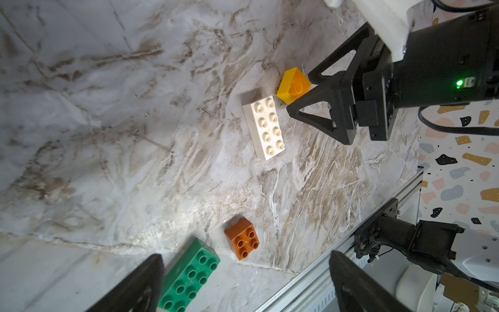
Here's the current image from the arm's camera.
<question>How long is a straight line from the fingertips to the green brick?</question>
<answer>0.12 metres</answer>
